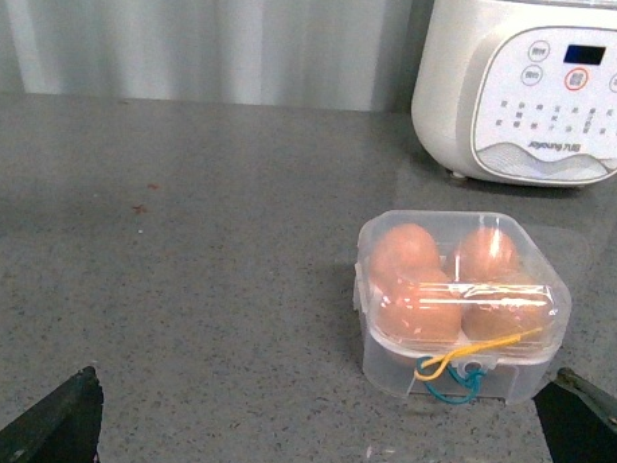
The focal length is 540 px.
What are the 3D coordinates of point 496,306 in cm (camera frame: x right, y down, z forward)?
(8.8, 3.5, 25.5)

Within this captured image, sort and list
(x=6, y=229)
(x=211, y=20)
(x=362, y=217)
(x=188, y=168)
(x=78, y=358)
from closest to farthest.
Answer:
(x=78, y=358)
(x=6, y=229)
(x=362, y=217)
(x=188, y=168)
(x=211, y=20)

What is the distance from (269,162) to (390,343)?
335 mm

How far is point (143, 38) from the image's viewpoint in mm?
705

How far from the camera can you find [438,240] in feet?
1.02

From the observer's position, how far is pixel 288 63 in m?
0.73

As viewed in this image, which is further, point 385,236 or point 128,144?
point 128,144

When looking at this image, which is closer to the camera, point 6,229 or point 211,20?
point 6,229

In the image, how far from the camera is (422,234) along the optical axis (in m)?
0.31

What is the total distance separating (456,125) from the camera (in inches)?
20.02

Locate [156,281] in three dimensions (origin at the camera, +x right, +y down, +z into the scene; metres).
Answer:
(-0.101, 0.033, 0.349)

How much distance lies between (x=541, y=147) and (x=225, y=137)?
330mm

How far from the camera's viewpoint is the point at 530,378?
270 mm

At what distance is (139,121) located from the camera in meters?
0.66

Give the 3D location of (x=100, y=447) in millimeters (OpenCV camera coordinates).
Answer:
(-93, 96, 228)

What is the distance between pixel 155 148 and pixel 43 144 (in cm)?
11.9

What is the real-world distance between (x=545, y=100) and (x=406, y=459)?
1.161 ft

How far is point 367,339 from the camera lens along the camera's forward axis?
27.5 centimetres

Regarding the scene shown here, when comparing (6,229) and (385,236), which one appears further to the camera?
(6,229)

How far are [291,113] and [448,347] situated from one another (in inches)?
20.63

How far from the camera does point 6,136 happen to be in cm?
57.5

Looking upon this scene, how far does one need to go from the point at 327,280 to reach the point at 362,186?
0.17m

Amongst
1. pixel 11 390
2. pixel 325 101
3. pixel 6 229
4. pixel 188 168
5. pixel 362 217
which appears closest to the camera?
pixel 11 390
